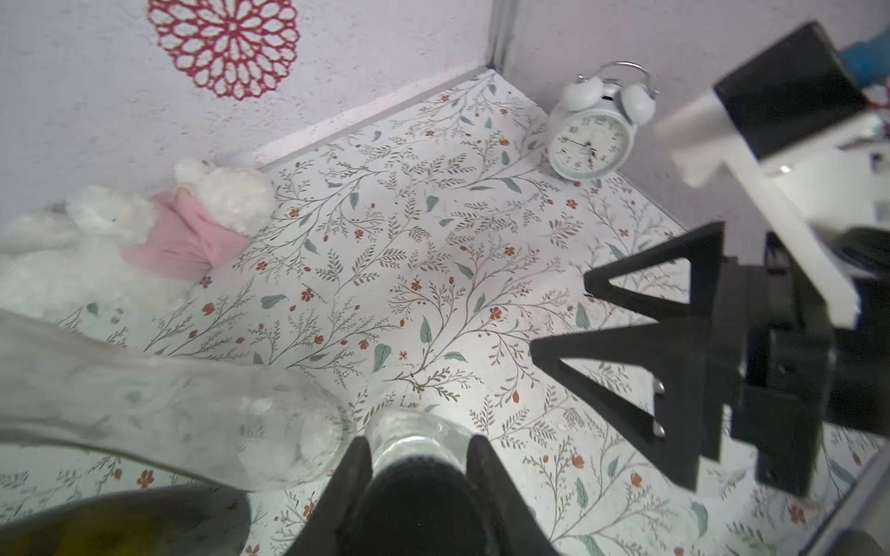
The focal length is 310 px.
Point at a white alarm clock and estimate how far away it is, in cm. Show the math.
Location: (598, 116)
Endpoints: (561, 96), (633, 140)
Size in the image = √((633 − 561)² + (140 − 96)²) = 84 px
Real size ≈ 10.6 cm
Distance from the camera = focal length × real size ÷ size in the image = 310 × 10.6 ÷ 84 = 39.1 cm
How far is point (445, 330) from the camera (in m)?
0.37
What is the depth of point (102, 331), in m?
0.38
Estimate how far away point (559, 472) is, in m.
0.31
